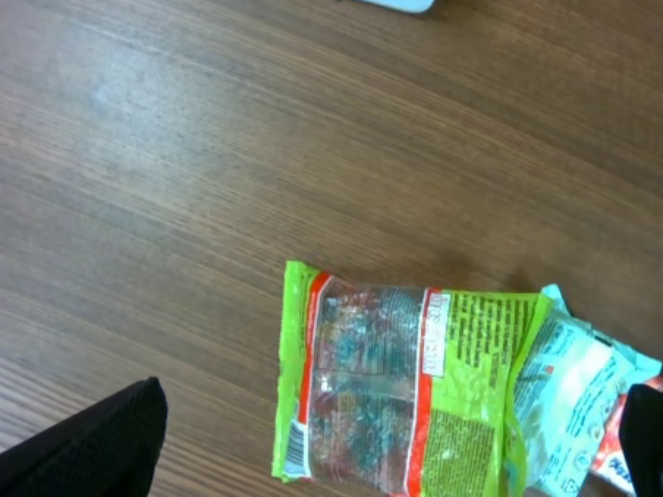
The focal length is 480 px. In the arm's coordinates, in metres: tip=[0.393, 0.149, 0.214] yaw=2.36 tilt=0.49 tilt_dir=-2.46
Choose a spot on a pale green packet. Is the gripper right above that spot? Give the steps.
Pale green packet: pixel (402, 355)
Going straight down, the gripper lands at: (375, 309)
Error right in the image ≈ 0.016 m
Error up in the image ≈ -0.026 m
Image right, in the arm's axes = (cos(yaw), sin(yaw)) = (cos(2.36), sin(2.36)) = (-0.710, 0.704)
Image up, in the arm's axes = (-sin(yaw), cos(yaw)) = (-0.704, -0.710)
Move = error right * image right + error up * image up = 0.016 * (-0.710, 0.704) + (-0.026) * (-0.704, -0.710) = (0.007, 0.030) m
Target = tip + move = (0.393, 0.149) + (0.007, 0.030) = (0.400, 0.179) m
Distance to move = sqrt(0.007^2 + 0.030^2) = 0.031 m
Lined up (within 0.02 m)? 0.031 >= 0.02, so no
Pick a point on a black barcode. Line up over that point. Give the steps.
Black barcode: pixel (295, 466)
Going straight down, the gripper lands at: (375, 309)
Error right in the image ≈ -0.046 m
Error up in the image ≈ -0.096 m
Image right, in the arm's axes = (cos(yaw), sin(yaw)) = (cos(2.36), sin(2.36)) = (-0.710, 0.704)
Image up, in the arm's axes = (-sin(yaw), cos(yaw)) = (-0.704, -0.710)
Move = error right * image right + error up * image up = -0.046 * (-0.710, 0.704) + (-0.096) * (-0.704, -0.710) = (0.100, 0.036) m
Target = tip + move = (0.393, 0.149) + (0.100, 0.036) = (0.493, 0.185) m
Distance to move = sqrt(0.100^2 + 0.036^2) = 0.106 m
Lined up before the move (within 0.02 m)? 0.106 >= 0.02, so no
